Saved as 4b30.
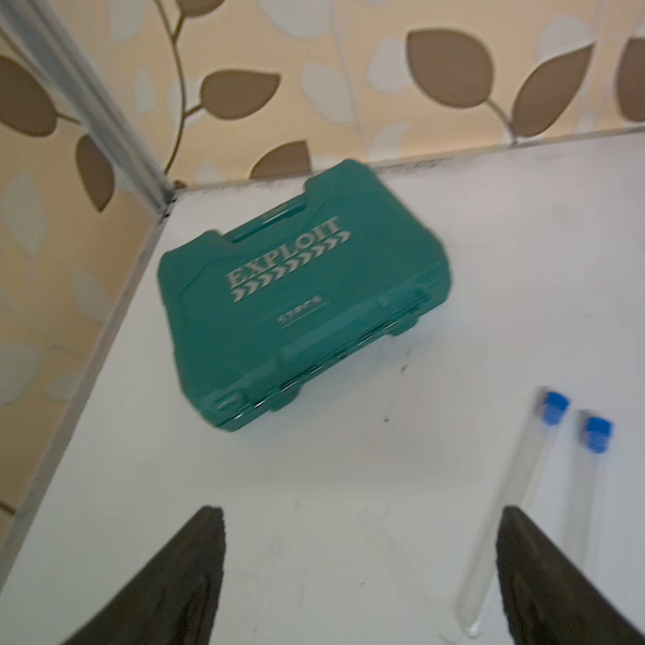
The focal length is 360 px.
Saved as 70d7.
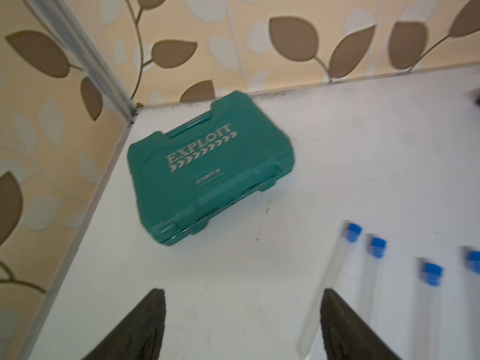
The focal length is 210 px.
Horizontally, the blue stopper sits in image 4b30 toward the right.
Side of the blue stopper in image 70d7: right.
